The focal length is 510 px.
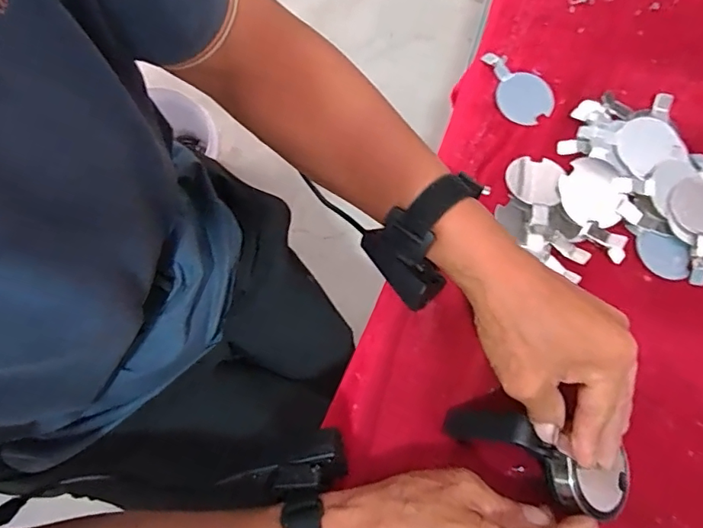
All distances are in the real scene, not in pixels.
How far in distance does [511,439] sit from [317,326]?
0.809 ft

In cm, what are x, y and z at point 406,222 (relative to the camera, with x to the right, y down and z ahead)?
(3.6, -2.7, 33.4)

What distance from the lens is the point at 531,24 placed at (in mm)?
505

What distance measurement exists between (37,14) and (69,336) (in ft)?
0.611

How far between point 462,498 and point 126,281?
10.64 inches

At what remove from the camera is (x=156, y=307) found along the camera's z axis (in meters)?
0.440

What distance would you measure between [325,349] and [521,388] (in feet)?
0.852

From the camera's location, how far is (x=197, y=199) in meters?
0.500

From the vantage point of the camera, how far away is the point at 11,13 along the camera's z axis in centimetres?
22.5

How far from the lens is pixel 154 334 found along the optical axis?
443mm

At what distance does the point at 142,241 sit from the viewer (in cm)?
37.1

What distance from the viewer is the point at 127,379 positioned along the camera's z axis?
1.434 ft

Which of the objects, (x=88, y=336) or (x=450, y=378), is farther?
(x=450, y=378)

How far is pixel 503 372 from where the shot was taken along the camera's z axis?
0.318 m

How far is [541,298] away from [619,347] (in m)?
0.053

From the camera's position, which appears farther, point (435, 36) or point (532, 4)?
point (435, 36)

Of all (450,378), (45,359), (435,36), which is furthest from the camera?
(435,36)

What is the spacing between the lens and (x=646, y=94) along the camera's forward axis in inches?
18.83

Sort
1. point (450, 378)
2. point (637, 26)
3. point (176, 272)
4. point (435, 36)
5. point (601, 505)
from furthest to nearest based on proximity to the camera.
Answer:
1. point (435, 36)
2. point (637, 26)
3. point (176, 272)
4. point (450, 378)
5. point (601, 505)

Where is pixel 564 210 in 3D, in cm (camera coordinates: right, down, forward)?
(18.2, -4.6, 43.9)

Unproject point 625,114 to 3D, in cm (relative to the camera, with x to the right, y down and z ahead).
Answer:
(25.1, -13.7, 47.1)

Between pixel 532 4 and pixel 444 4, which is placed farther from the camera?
pixel 444 4

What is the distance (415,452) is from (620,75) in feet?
1.292
